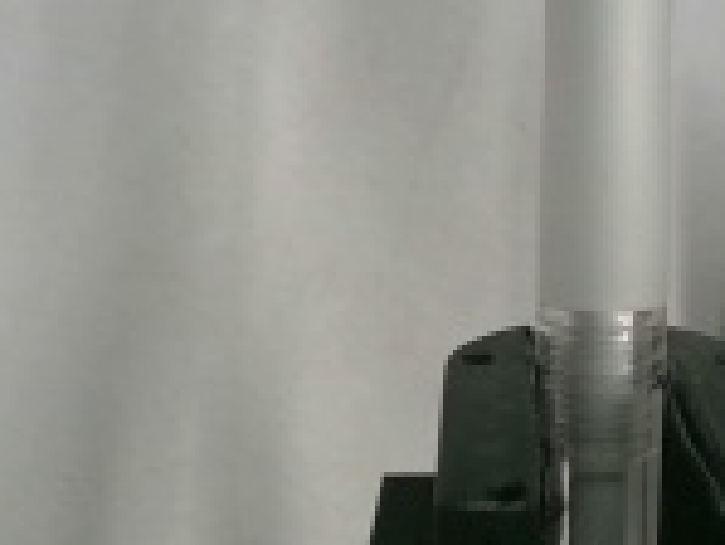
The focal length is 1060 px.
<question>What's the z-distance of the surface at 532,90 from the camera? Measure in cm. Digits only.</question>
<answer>19.8</answer>
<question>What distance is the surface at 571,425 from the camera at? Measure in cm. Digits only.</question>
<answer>8.1</answer>
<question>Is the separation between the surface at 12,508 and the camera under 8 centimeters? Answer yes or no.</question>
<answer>no</answer>
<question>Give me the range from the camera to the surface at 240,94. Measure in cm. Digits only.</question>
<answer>16.8</answer>
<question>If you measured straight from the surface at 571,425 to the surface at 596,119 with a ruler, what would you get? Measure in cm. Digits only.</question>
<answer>2.4</answer>
